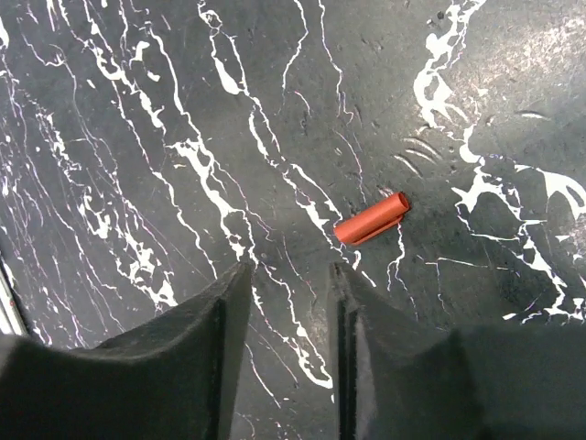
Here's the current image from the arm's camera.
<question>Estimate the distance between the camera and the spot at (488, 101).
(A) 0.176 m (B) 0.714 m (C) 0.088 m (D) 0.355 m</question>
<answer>A</answer>
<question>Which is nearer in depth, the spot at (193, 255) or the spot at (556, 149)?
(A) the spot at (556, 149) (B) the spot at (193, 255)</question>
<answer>A</answer>
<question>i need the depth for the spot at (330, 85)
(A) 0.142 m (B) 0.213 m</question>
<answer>B</answer>
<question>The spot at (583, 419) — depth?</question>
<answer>0.029 m</answer>
